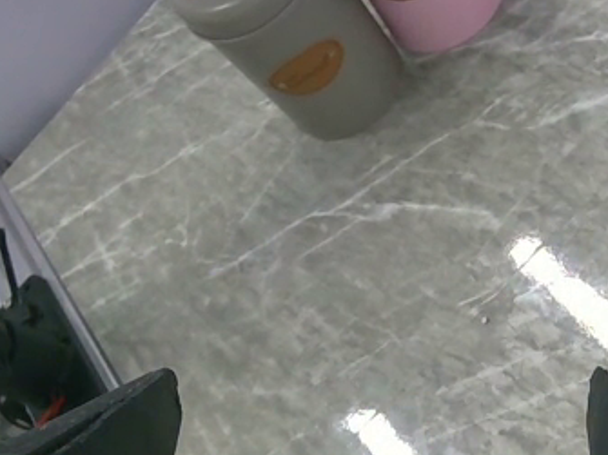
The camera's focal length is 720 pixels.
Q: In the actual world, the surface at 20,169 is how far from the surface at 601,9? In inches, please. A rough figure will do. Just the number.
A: 24
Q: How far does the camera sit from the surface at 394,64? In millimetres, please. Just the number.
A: 566
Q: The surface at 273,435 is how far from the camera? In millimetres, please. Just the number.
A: 528
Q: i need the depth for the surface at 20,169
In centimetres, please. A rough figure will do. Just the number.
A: 81
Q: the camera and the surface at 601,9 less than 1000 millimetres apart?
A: yes
